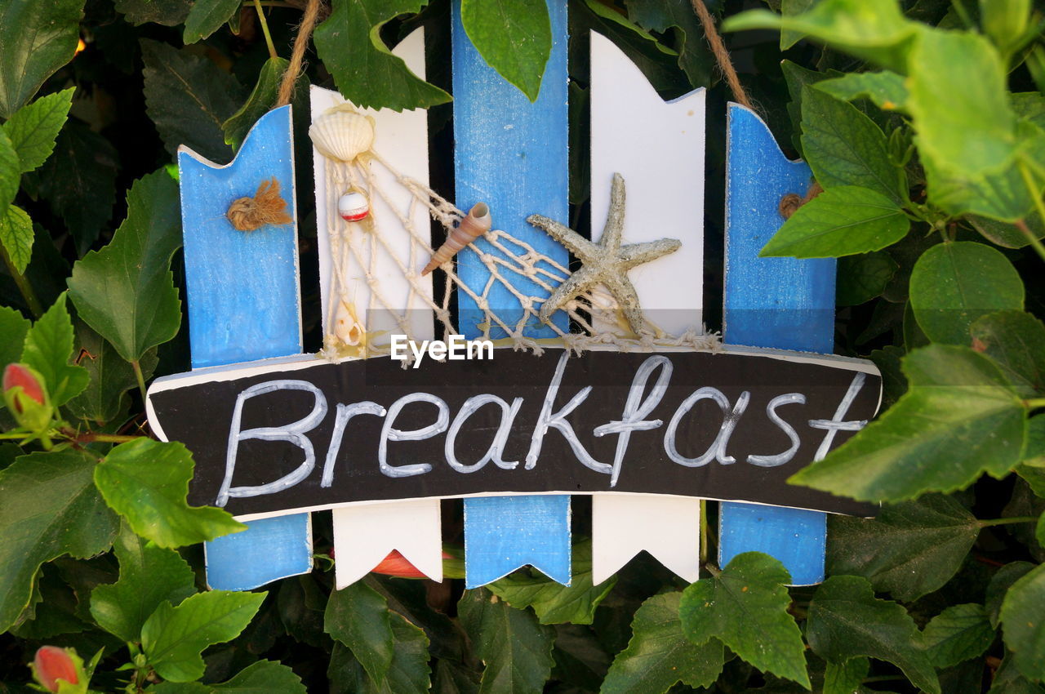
The white starfish seen at x=604, y=260 — how wide is it in reality? Answer in a sentence.
Answer:
The span of the white starfish seen at x=604, y=260 from edge to edge is 7.1 cm.
The blue painted wooden slat seen at x=245, y=319 — how wide is it in reality? Answer in a sentence.
Answer:
The span of the blue painted wooden slat seen at x=245, y=319 from edge to edge is 4.7 cm.
Actual length of the white painted wooden slat seen at x=657, y=283, please. Answer in a sentence.
Answer:
At its longest, the white painted wooden slat seen at x=657, y=283 measures roughly 23.0 cm.
What would a ruler say the black chalkboard banner seen at x=513, y=425 is, lengthwise? Answer in a sentence.
Answer:
The longest side of the black chalkboard banner seen at x=513, y=425 is approximately 31.1 cm.
The small spiral shell seen at x=461, y=235 — real length? Answer in a sentence.
Answer:
The estimate for the length of the small spiral shell seen at x=461, y=235 is 4.0 cm.
How long is the blue painted wooden slat seen at x=245, y=319? Answer in a sentence.
Answer:
The actual length of the blue painted wooden slat seen at x=245, y=319 is close to 19.8 cm.
